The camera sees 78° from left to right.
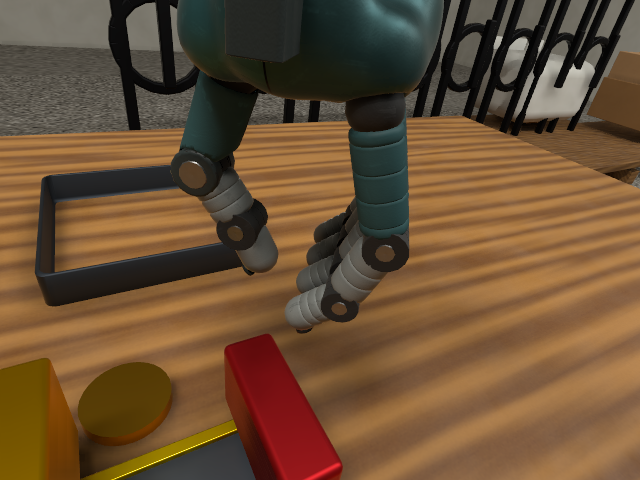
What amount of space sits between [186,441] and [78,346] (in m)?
0.138

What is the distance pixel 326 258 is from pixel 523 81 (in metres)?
3.185

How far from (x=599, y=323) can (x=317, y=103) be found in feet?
6.692

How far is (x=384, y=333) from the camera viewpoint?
1.140ft

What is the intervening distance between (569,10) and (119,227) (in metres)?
8.241

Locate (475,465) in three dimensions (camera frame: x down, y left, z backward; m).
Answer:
(0.148, -0.102, -0.257)

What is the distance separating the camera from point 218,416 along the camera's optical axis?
0.265 metres

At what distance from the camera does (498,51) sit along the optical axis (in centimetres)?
269.7

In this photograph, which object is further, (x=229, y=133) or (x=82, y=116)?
(x=82, y=116)

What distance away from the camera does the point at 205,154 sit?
171 mm

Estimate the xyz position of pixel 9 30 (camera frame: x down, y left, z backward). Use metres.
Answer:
(-2.639, 3.911, -4.938)

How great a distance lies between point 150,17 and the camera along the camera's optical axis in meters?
5.560

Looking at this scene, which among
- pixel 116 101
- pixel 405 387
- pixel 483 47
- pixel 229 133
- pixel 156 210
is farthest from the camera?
pixel 116 101

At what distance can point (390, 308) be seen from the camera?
1.234 ft

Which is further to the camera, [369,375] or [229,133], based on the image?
[369,375]

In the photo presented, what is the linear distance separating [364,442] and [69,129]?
331.5cm

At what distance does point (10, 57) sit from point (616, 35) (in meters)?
6.004

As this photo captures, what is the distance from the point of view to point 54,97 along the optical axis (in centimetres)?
342.6

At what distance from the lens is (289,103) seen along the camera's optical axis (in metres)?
2.139

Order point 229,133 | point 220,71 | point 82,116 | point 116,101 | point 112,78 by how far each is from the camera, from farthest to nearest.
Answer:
point 112,78
point 116,101
point 82,116
point 229,133
point 220,71

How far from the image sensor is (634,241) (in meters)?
0.552

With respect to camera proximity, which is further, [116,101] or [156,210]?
[116,101]

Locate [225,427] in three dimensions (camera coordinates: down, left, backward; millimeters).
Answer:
(111, 56, -231)
